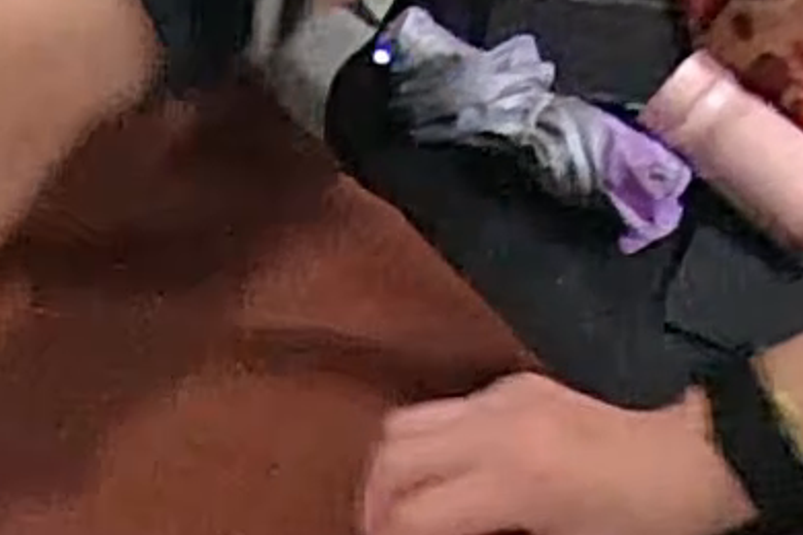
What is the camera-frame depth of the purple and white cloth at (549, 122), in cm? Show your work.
Opposite edges: (378, 39), (683, 207)
True size across the view ≈ 23.5 cm
Apparent size = √((683 − 378)² + (207 − 39)²) = 348 px
Focal length ≈ 1280 px
Depth = focal length × true size ÷ apparent size = 1280 × 23.5 ÷ 348 = 86.4 cm
